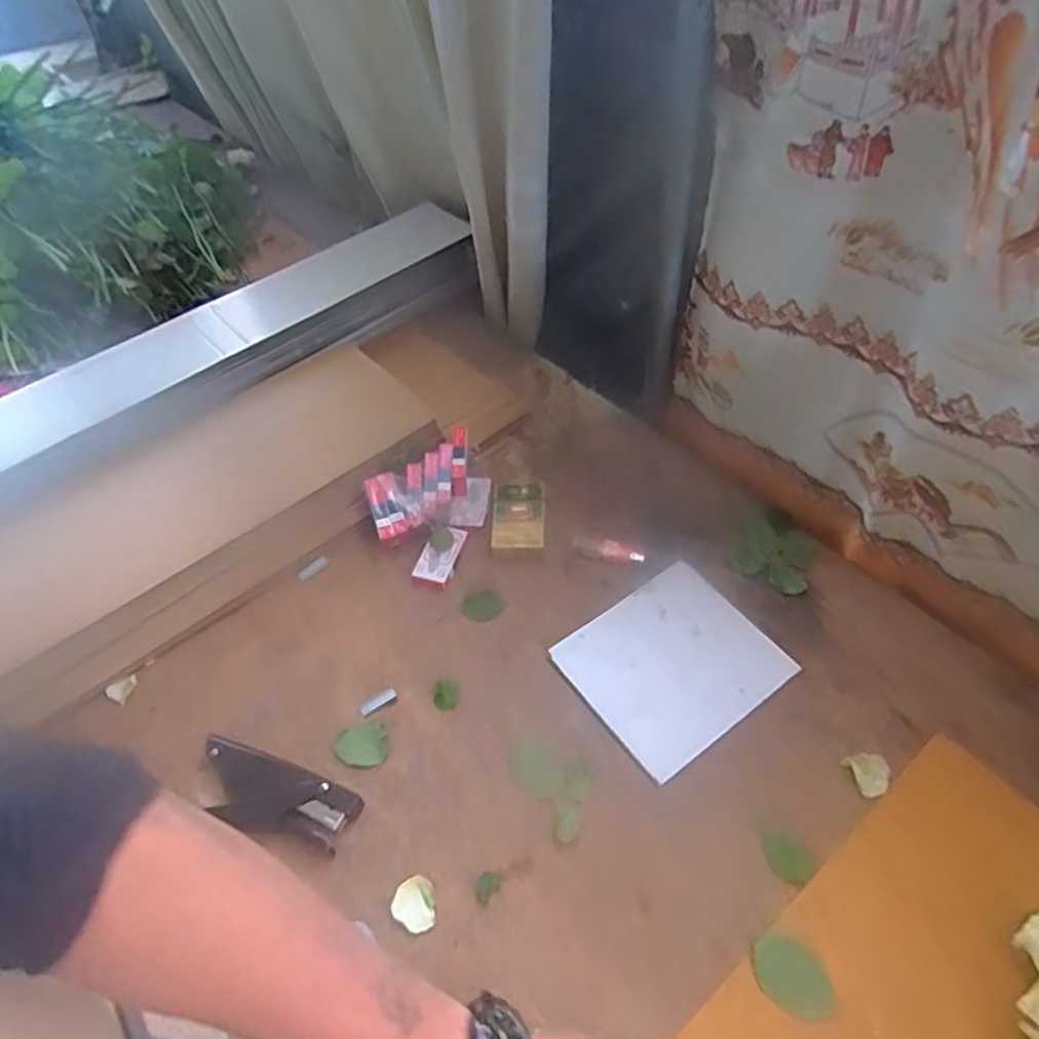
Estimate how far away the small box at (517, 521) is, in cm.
74.4
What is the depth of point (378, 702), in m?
0.632
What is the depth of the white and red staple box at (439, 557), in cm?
71.5
